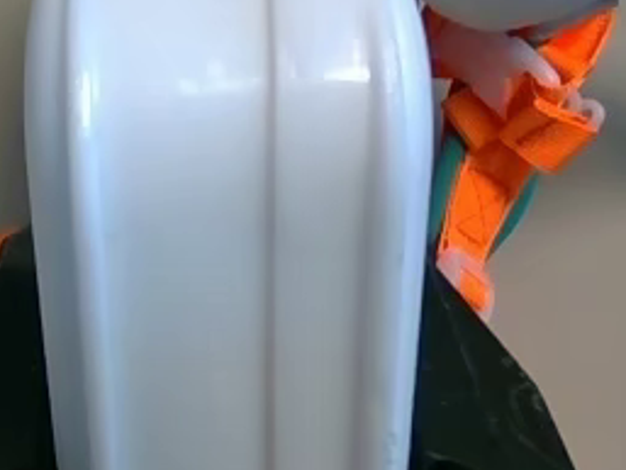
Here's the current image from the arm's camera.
If I'm looking through this camera, how far away is point (556, 327)? Measure in centimetres. 43.5 centimeters
Which of point (378, 281) and point (485, 59) is at the front, depth-wise? point (378, 281)
Distance of point (256, 322) from the lens? Measure in centimetres. 7.0 centimeters
What's the depth to point (539, 252)? Measure in centimetres. 46.7 centimeters
Is point (517, 140) nearer the camera than point (8, 388) is? no
If you measured straight from point (256, 322) to point (378, 281) with a ruler, what would you get? Measure in centimetres. 0.9 centimeters
Calculate the distance from point (517, 140) to point (539, 252). Measure in centimetres. 16.3 centimeters
